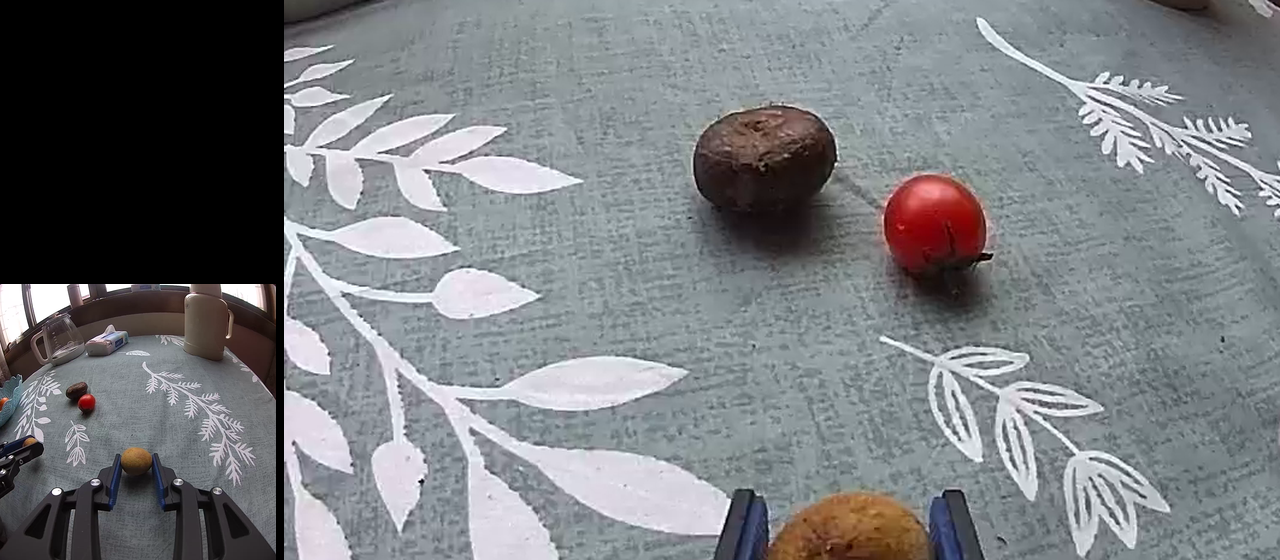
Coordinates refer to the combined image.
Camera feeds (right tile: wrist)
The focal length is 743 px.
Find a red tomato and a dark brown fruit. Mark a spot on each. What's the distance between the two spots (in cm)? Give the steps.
Red tomato: pixel (935, 224), depth ≈ 18.4 cm
Dark brown fruit: pixel (763, 158), depth ≈ 19.0 cm
Gap in the image plane ≈ 4.8 cm
Depth gap = 19.0 - 18.4 = 0.6 cm
Total distance = √(gap in the image plane² + depth gap²) = √(4.8² + 0.6²) = 4.8 cm
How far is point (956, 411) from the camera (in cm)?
16.8
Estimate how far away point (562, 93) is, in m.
0.237
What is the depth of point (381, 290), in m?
0.172
